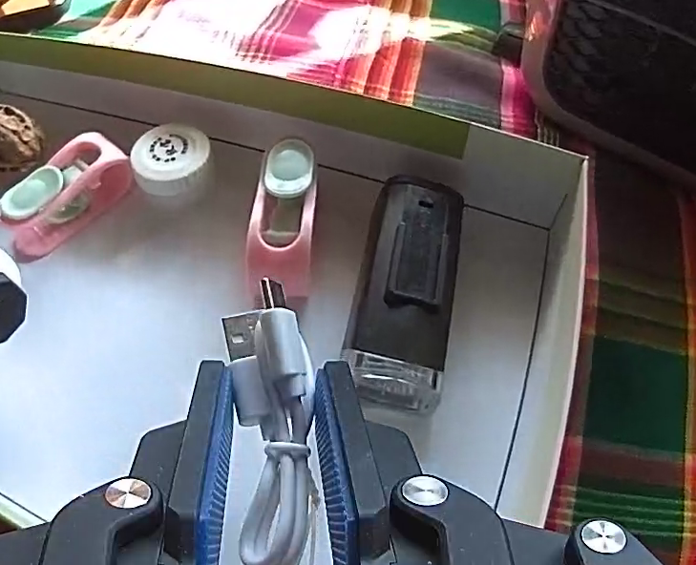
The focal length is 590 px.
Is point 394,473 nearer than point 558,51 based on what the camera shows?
Yes

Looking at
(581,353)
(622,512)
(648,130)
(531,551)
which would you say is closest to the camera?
(531,551)

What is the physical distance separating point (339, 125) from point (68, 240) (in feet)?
0.319

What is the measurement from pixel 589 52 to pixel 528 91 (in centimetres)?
3.9

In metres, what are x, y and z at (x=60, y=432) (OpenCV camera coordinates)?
(-0.078, 0.043, 0.145)

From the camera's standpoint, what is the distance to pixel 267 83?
177mm

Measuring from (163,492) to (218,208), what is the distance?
12.3cm

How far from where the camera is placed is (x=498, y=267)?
0.181 m

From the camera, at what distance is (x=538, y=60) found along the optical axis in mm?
199

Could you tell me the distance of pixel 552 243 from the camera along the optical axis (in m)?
0.179

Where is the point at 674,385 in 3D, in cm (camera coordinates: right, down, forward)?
(10.5, 3.4, 16.5)

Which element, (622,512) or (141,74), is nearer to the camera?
(622,512)

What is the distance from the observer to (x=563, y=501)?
145 millimetres

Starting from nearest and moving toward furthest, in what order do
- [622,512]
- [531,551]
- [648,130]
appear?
[531,551], [622,512], [648,130]

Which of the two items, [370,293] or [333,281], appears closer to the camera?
[370,293]

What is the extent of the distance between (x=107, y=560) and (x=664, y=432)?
15.7cm

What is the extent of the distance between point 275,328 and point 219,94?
102 millimetres

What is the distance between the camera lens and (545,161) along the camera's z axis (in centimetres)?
16.8

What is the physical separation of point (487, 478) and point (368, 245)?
0.242ft

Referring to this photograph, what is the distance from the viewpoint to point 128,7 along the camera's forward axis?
10.17 inches

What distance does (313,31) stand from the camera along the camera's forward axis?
25.0 centimetres

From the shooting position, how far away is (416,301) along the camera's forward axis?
0.489ft

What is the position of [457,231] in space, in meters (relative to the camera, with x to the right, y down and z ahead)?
(0.032, -0.014, 0.167)
